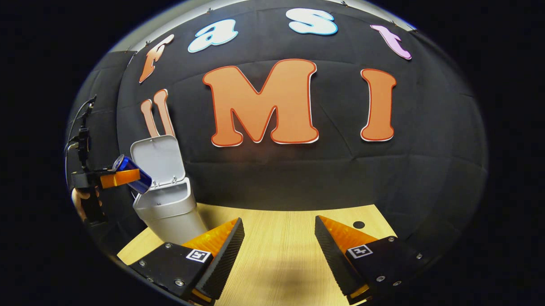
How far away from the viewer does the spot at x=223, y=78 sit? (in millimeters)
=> 376
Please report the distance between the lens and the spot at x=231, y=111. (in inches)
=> 16.4
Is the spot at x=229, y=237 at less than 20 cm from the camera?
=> Yes.
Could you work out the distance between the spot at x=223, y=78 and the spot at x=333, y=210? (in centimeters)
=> 72.5
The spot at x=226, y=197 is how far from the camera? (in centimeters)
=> 58.5
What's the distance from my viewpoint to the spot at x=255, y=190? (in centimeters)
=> 54.6
